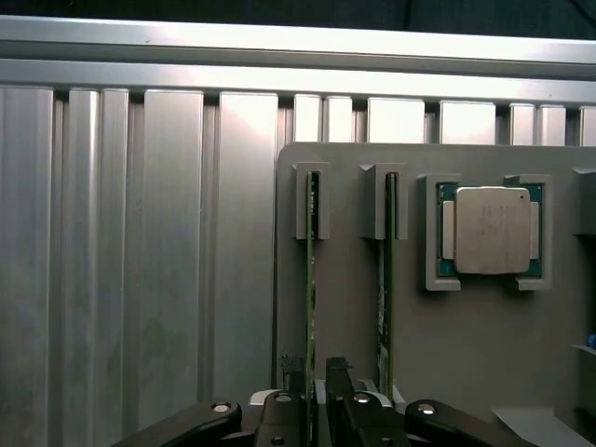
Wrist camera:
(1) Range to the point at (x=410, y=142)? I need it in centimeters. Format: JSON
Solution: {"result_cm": 19}
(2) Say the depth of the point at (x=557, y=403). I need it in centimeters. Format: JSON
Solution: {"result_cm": 20}
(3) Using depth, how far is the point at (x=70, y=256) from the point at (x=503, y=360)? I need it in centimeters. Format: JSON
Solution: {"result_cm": 24}
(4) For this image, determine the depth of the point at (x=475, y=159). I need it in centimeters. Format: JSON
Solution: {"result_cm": 19}
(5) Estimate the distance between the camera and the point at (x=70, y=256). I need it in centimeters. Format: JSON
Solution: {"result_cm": 19}
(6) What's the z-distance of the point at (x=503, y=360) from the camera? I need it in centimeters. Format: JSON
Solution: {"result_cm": 19}
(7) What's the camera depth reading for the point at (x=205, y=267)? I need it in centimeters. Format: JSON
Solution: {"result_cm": 20}
